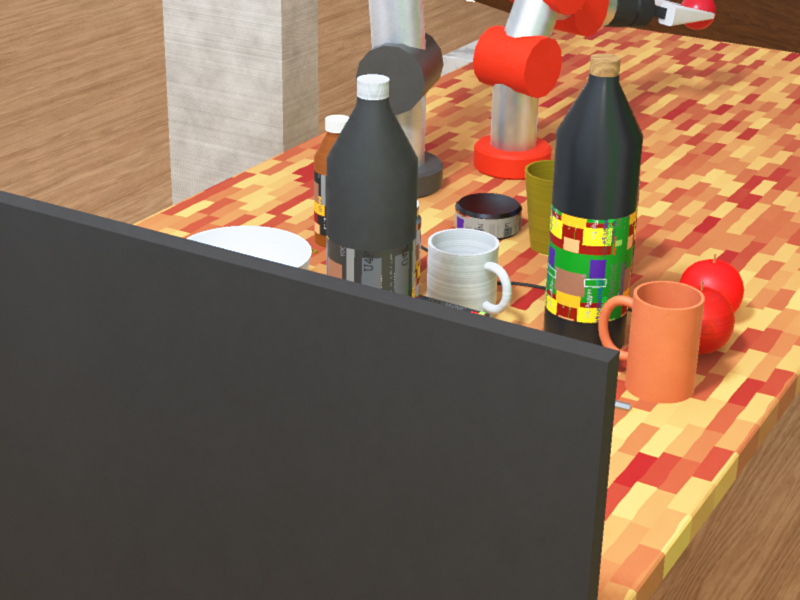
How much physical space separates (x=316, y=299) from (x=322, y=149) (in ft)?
2.404

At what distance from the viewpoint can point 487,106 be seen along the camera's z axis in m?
2.351

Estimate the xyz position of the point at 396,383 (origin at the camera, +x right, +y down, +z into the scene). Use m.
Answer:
(-0.002, 0.060, 1.047)

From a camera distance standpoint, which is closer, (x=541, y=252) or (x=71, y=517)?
(x=71, y=517)

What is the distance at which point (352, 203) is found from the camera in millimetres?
1383

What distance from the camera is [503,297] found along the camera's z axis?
1578mm

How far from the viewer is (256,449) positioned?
3.746 feet

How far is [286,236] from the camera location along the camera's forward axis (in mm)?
1696

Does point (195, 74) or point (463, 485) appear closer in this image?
point (463, 485)

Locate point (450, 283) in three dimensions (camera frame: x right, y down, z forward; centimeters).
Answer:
(5.5, -1.8, 159.3)

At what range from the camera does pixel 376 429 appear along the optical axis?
42.19 inches

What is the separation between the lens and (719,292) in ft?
5.075

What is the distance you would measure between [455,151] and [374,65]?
0.940 ft

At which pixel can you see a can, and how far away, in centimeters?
(489, 214), 182.2 centimeters

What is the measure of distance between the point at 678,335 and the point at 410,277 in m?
0.267

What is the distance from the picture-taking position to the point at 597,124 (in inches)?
57.20

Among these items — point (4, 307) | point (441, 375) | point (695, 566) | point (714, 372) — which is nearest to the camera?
point (441, 375)

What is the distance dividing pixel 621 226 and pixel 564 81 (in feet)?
3.411
